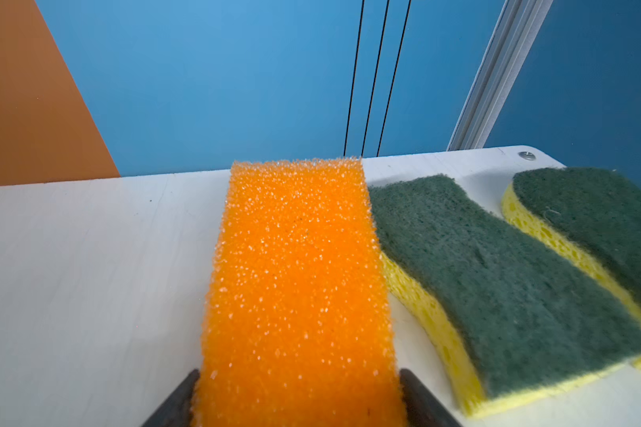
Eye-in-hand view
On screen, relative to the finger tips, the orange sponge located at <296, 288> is higher.
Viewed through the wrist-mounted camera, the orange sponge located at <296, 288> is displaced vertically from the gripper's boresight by 3.3 centimeters up.
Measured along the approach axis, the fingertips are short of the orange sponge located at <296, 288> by 1.0 centimeters.
